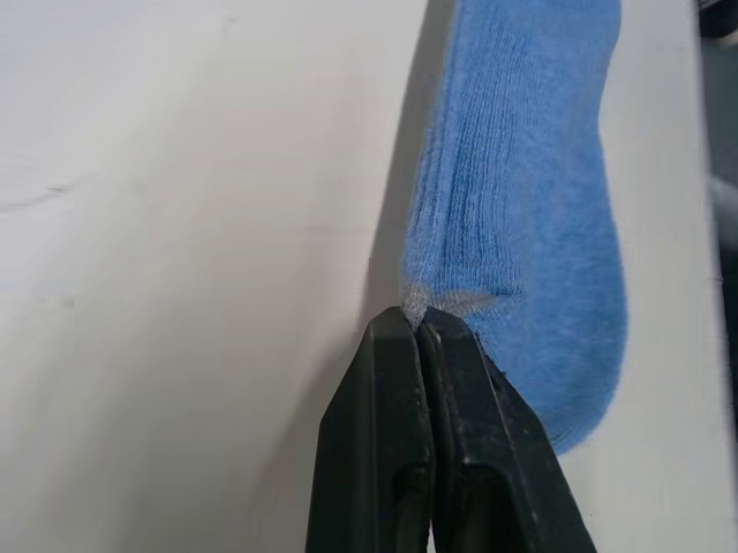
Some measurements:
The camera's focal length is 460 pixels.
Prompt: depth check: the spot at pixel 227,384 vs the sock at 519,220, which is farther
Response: the sock at 519,220

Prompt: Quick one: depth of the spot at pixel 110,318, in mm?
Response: approx. 98 mm

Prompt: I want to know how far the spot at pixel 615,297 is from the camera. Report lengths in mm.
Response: approx. 130 mm

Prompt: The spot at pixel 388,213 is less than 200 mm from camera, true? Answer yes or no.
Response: yes

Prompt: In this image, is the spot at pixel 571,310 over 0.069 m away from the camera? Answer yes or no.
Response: yes

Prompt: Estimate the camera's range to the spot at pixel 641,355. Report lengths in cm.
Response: approx. 12.9 cm

